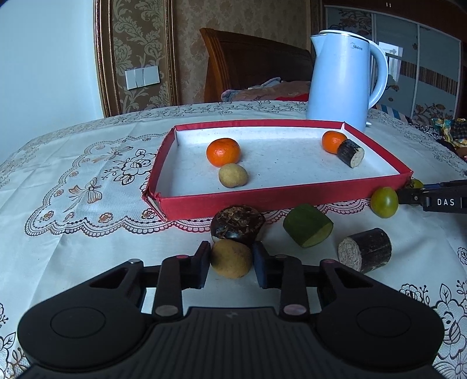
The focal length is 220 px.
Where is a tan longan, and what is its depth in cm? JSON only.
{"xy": [233, 175], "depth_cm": 23.0}
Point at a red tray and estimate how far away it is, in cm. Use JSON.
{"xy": [222, 201], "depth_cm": 18.8}
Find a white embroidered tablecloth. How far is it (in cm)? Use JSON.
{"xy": [87, 174], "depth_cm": 28.4}
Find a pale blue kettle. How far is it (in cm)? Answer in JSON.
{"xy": [345, 77], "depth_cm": 36.1}
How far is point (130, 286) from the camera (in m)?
0.071
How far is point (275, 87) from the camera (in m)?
1.308
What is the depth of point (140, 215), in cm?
20.8
